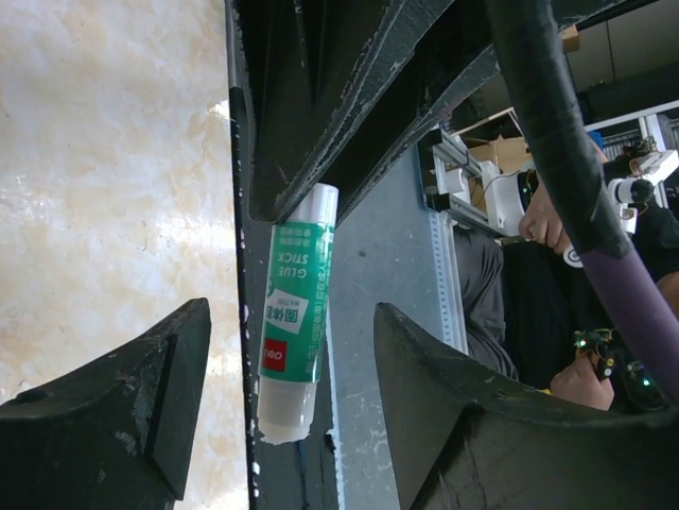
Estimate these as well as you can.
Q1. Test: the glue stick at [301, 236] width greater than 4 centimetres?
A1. Nope

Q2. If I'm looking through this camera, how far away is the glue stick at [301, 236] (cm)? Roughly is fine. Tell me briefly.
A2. The range from the camera to the glue stick at [301, 236] is 14 centimetres.

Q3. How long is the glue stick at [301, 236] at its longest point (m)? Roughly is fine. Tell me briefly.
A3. A ruler laid along the glue stick at [301, 236] would read about 0.07 metres.

